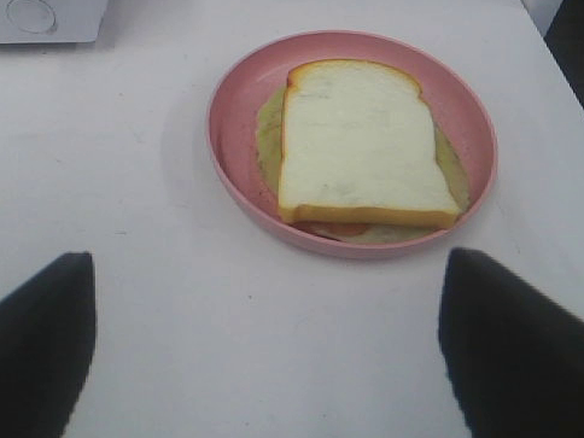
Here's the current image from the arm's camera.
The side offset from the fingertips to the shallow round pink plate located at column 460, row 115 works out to 15.4cm right.
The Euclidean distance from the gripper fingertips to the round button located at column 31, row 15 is 42.5cm.
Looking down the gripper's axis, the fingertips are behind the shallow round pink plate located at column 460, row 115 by 33.7cm.
